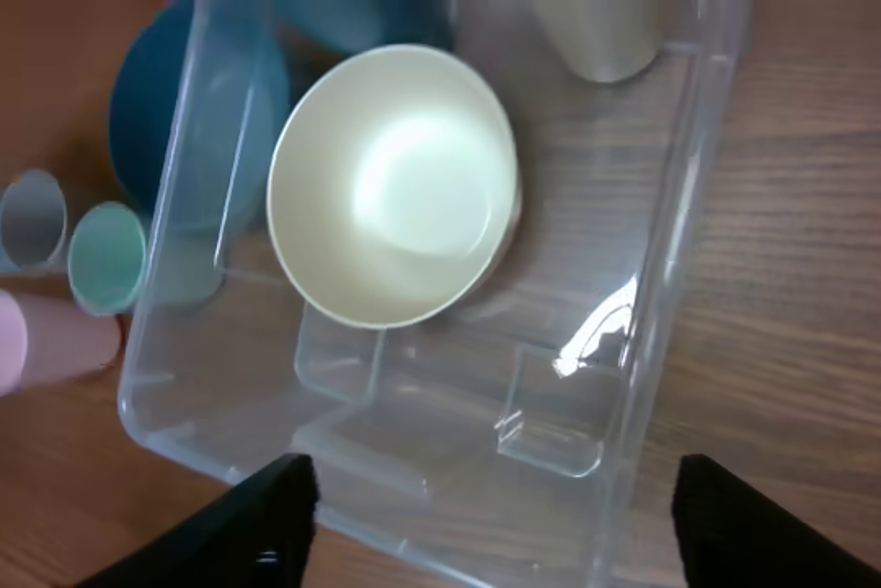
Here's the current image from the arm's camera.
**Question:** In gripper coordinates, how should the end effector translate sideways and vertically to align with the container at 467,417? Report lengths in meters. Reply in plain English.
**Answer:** In the end effector's frame, pointing the fingers straight at the container at 467,417 calls for a shift of 0.015m left and 0.162m down.

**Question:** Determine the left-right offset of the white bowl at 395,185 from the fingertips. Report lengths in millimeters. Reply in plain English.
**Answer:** The lateral shift required before the jaws line up with the white bowl at 395,185 is 69mm left.

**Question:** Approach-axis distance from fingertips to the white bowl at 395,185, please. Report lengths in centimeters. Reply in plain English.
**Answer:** Depth-wise, along the approach, the white bowl at 395,185 lies in front of the fingers by 31.3cm.

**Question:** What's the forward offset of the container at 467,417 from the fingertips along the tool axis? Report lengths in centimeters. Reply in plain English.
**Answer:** In the pointing direction, the distance still to close between the jaws and the container at 467,417 is 22.9cm.

